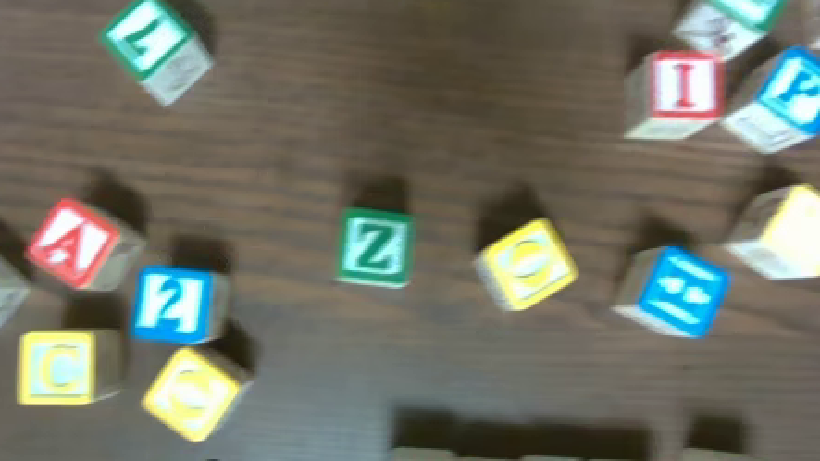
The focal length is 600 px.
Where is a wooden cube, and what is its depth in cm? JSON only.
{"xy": [791, 234], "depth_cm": 25.5}
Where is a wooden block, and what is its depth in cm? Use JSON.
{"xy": [84, 247], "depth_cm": 25.0}
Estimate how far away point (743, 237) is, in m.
0.27
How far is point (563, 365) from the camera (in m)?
0.28
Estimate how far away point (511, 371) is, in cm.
28.1
